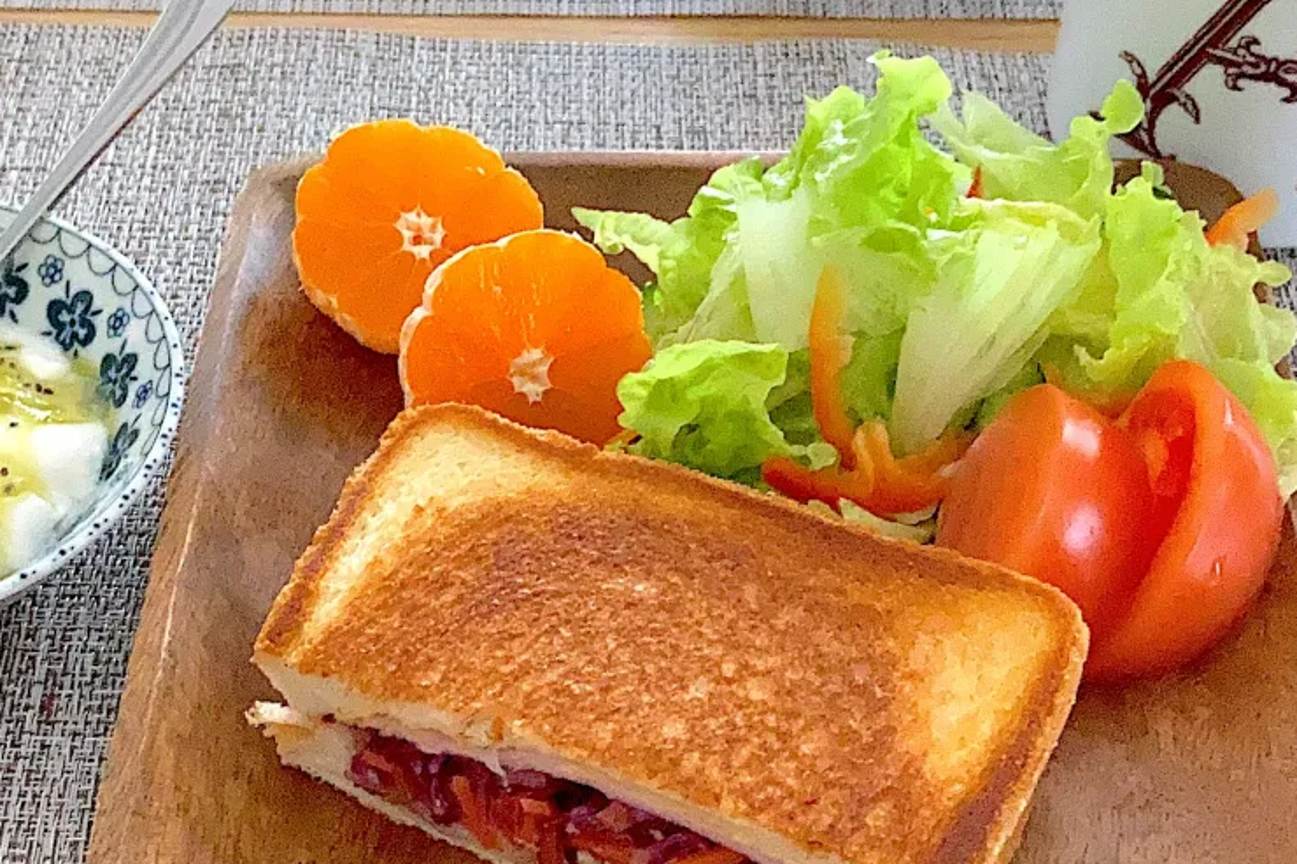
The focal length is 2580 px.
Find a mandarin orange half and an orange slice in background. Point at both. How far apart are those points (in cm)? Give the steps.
Mandarin orange half: at (398, 219), depth ≈ 48.0 cm
Orange slice in background: at (528, 335), depth ≈ 45.9 cm
Offset across the image ≈ 3.3 cm
Depth offset = 48.0 − 45.9 = 2.1 cm
Straight-line distance = √(offset across the image² + depth offset²) = √(3.3² + 2.1²) = 3.9 cm
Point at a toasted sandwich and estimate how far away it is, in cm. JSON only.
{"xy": [672, 694], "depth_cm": 40.8}
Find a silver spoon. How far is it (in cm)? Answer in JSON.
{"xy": [106, 123], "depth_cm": 49.7}
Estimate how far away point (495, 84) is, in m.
0.577
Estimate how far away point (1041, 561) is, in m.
0.427
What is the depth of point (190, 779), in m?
0.419
